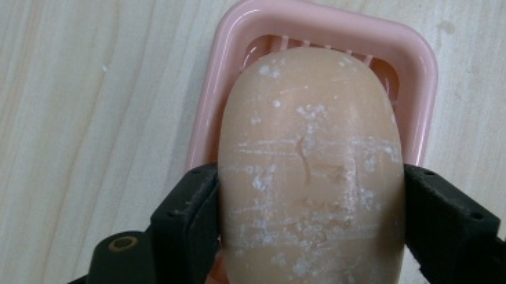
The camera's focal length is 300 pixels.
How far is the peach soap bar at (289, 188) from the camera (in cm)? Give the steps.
Physical size ≈ 5.0 cm
Opposite edges: (221, 188), (403, 188)
Size in pixels = 403 − 221 = 182 px
Depth = focal length × physical size / size in pixels = 300 × 5.0 / 182 = 8.2 cm
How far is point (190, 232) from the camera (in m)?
0.068
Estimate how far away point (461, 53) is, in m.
0.144
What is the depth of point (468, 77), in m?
0.144
